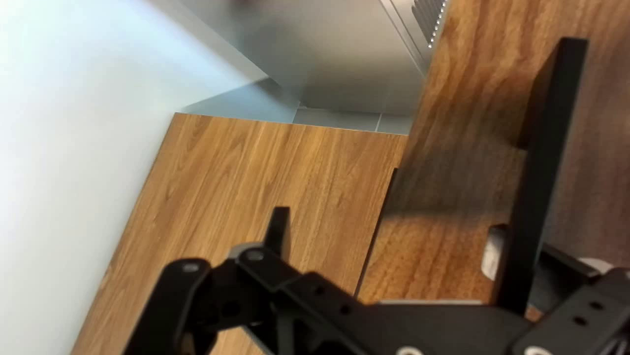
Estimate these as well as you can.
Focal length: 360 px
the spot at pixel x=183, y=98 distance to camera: 789mm.
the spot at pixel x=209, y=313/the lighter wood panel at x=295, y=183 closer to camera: The spot at pixel x=209, y=313.
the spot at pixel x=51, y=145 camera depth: 624mm.
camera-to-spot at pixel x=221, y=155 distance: 624mm.
